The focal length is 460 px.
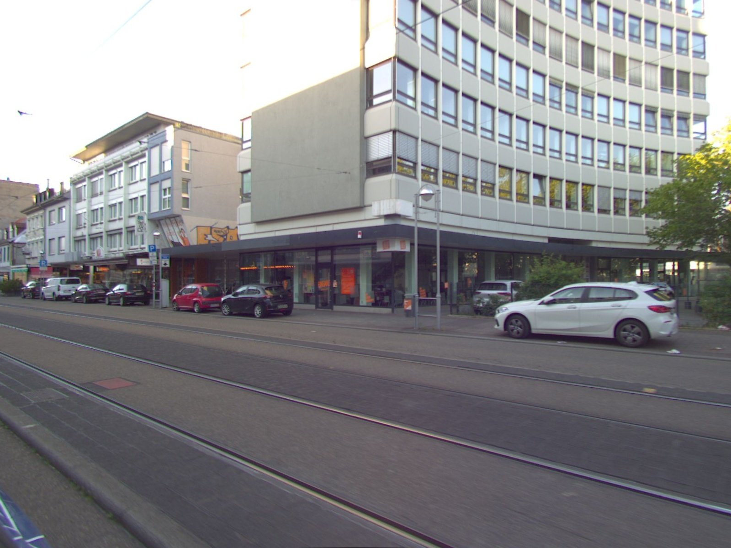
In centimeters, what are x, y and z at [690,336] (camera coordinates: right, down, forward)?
(840, 157, 1192)

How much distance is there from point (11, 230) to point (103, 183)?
38975 millimetres

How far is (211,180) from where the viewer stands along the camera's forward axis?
35.7 metres

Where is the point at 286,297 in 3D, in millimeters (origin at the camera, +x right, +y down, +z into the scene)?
(-3467, 1005, 19883)

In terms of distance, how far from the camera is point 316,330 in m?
15.3

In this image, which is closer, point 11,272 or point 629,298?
point 629,298

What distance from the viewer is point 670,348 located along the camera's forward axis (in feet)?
33.5

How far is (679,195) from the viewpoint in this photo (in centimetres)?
2458

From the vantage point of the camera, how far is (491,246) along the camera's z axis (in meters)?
23.1

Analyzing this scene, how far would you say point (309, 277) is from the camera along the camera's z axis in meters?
24.2

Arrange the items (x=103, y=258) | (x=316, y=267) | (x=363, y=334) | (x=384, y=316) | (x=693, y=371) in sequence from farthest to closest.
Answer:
(x=103, y=258) > (x=316, y=267) > (x=384, y=316) > (x=363, y=334) > (x=693, y=371)

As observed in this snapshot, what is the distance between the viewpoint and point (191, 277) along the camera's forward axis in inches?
1519

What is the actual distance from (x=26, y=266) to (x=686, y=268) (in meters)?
73.3

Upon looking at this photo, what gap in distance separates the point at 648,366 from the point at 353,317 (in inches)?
502

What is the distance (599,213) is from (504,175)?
9591mm

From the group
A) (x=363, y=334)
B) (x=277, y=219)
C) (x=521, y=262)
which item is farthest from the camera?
(x=521, y=262)

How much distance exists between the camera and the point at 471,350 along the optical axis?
10238 mm

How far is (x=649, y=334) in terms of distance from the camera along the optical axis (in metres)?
10.4

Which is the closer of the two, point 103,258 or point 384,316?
point 384,316

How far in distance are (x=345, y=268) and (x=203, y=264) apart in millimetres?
13675

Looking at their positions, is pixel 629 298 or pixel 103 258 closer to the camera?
pixel 629 298

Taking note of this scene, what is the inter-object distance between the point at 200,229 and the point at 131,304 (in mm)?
8078

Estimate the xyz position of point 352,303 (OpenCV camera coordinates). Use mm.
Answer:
(-740, 1682, 26863)
